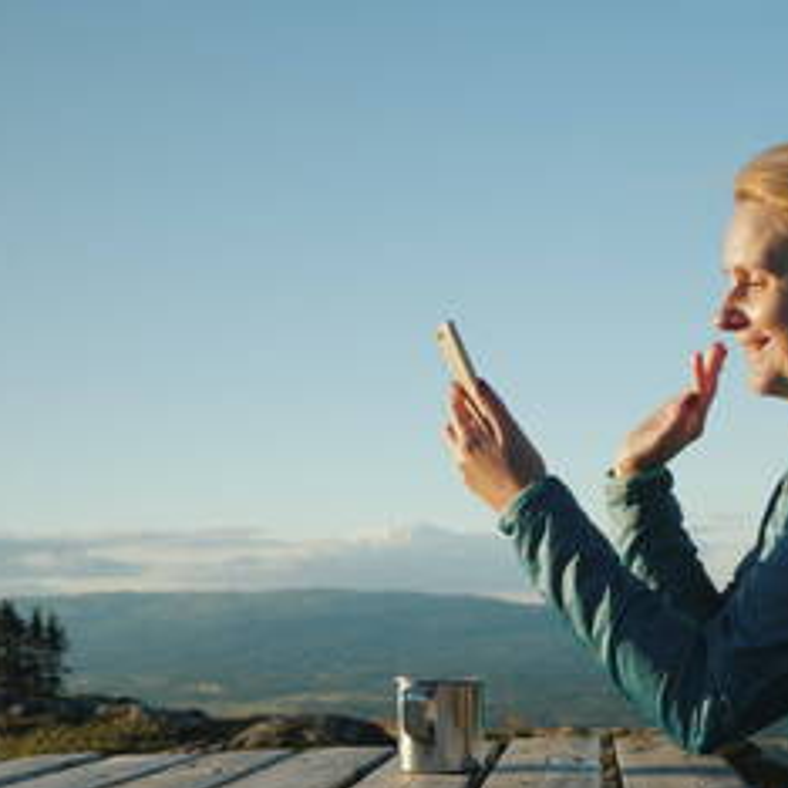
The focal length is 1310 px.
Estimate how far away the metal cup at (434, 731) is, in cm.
334.2
